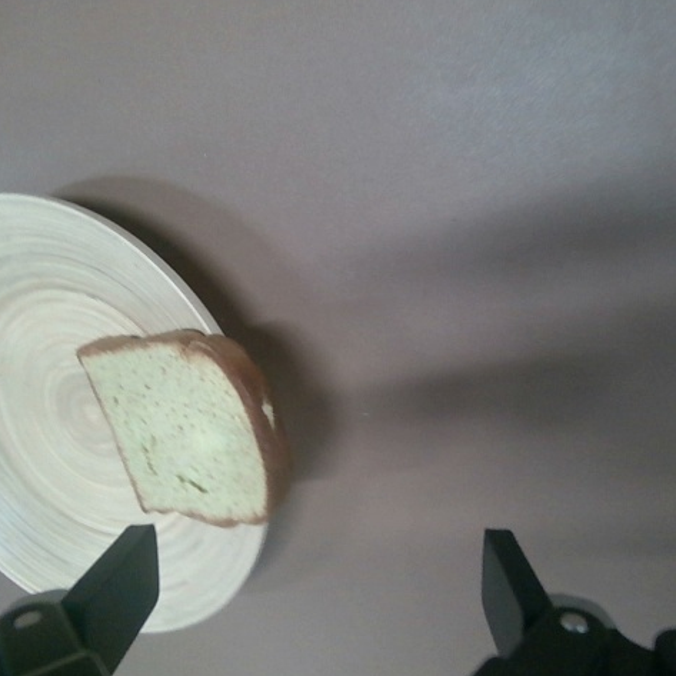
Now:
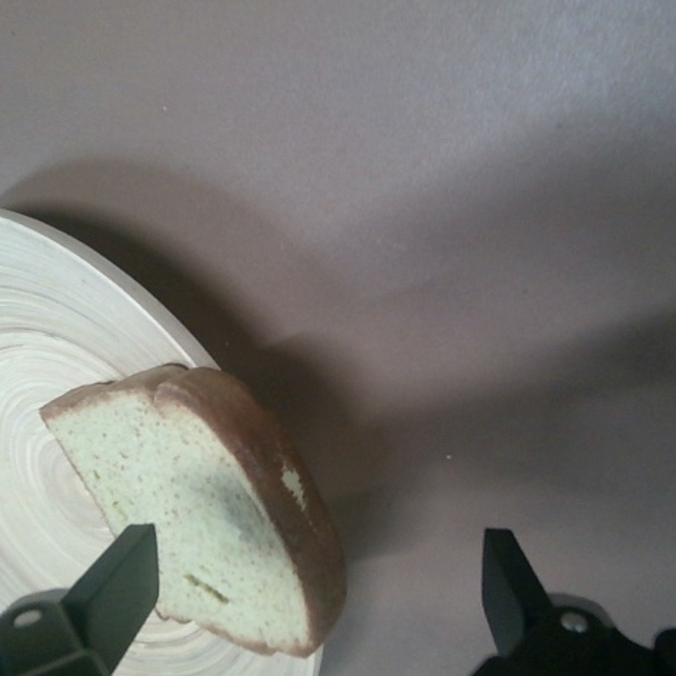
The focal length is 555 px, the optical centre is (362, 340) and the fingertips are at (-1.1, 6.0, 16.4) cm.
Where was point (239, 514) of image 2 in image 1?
[230, 428]
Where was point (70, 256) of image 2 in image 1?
[130, 247]
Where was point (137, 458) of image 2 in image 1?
[159, 389]
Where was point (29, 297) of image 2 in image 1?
[83, 268]
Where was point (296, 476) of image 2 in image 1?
[271, 408]
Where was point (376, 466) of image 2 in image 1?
[318, 416]
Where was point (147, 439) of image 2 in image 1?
[171, 376]
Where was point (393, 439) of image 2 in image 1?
[332, 400]
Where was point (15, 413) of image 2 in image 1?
[43, 350]
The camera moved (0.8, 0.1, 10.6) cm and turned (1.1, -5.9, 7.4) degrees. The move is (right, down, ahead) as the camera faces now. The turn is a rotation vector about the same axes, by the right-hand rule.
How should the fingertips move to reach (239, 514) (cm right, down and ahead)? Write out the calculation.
Same point in image 1: (230, 428)
Lens distortion: small
Corrected for the turn = (230, 428) rotated by (-1.1, 5.9, -7.4) degrees = (301, 450)
Disparity in y = 450 − 514 = -64 px
Pixels from centre = 450 − 340 = 110 px
Depth = (focal length × move down − pixels from centre × move ahead) / disparity = (555 × 0.1 − 110 × 10.6) / (-64) = (55.5 − 1166) / (-64) = -1110.5 / (-64) = 17.4 cm
Right of the camera = (x − centre x) × depth / focal length = (239 − 362) × 17.4 / 555 = -3.9 cm
Down from the camera = (y − centre y) × depth / focal length = (514 − 340) × 17.4 / 555 = 5.5 cm
From the fingertips = (right, down, depth) − fingertips = (-3.9, 5.5, 17.4) − (-1.1, 6.0, 16.4) = (-2.8, -0.5, 1.0) cm
Between the fingers? maybe
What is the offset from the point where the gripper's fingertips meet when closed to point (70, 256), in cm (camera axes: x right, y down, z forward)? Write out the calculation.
Same point in image 1: (130, 247)
Lens distortion: small
Corrected for the turn = (130, 247) rotated by (-1.1, 5.9, -7.4) degrees = (186, 287)
Disparity in x = 186 − 70 = 116 px
Pixels from centre = 186 − 362 = -176 px
Depth = (focal length × move right − pixels from centre × move ahead) / disparity = (555 × 0.8 − (-176) × 10.6) / 116 = (444 − (-1865.6)) / 116 = 2309.6 / 116 = 19.9 cm
Right of the camera ≈ -10.6 cm
Down from the camera ≈ -3.1 cm
From the fingertips = (right, down, depth) − fingertips = (-10.6, -3.1, 19.9) − (-1.1, 6.0, 16.4) = (-9.5, -9.1, 3.5) cm
Between the fingers? no
